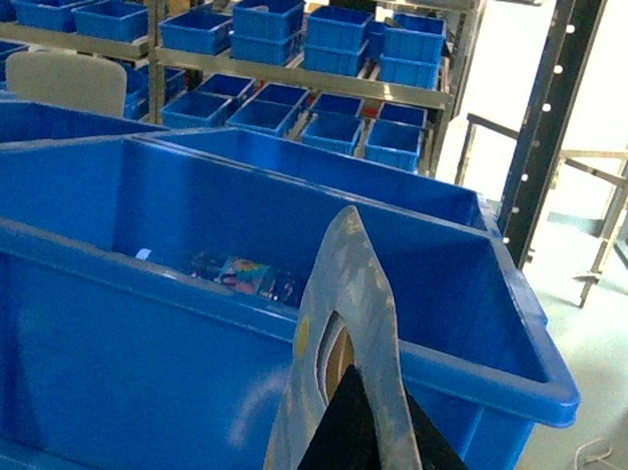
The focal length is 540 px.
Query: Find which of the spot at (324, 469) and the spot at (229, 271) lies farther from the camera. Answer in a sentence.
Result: Between the spot at (324, 469) and the spot at (229, 271), the object deeper in the scene is the spot at (229, 271).
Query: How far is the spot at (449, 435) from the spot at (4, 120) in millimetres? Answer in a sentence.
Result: As the crow flies, the spot at (449, 435) to the spot at (4, 120) is 998 mm.
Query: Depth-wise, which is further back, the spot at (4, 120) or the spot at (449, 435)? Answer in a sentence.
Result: When the spot at (4, 120) and the spot at (449, 435) are compared by camera distance, the farther is the spot at (4, 120).
